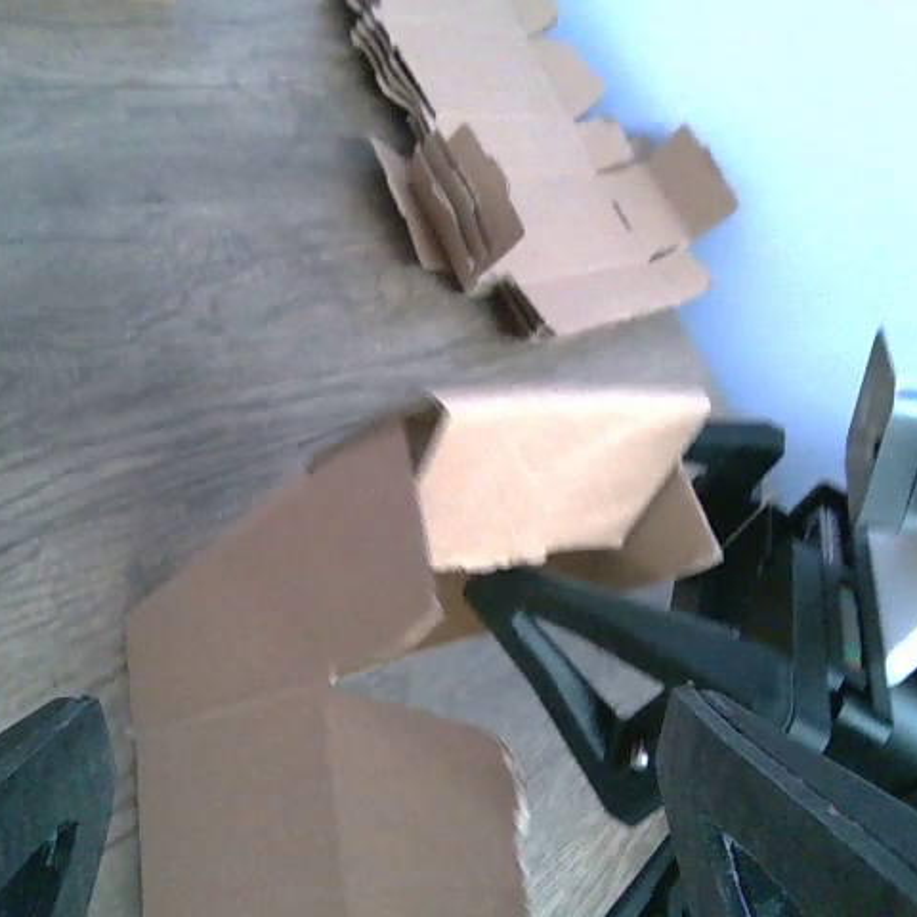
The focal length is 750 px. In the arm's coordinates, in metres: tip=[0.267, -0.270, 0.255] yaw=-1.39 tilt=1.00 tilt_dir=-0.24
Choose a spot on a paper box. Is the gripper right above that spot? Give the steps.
Paper box: pixel (256, 616)
Spot straight below the gripper: (45, 794)
Offset right in the picture ≈ 0.025 m
Offset up in the picture ≈ 0.041 m
Picture right, in the arm's axes = (cos(yaw), sin(yaw)) = (cos(-1.39), sin(-1.39)) = (0.180, -0.984)
Picture up, in the arm's axes = (-sin(yaw), cos(yaw)) = (0.984, 0.180)
Move = offset right * picture right + offset up * picture up = 0.025 * (0.180, -0.984) + 0.041 * (0.984, 0.180) = (0.045, -0.017) m
Target = tip + move = (0.267, -0.270) + (0.045, -0.017) = (0.312, -0.287) m
Length of the move = sqrt(0.045^2 + (-0.017)^2) = 0.048 m
Lined up (within 0.02 m)? 0.048 >= 0.02, so no
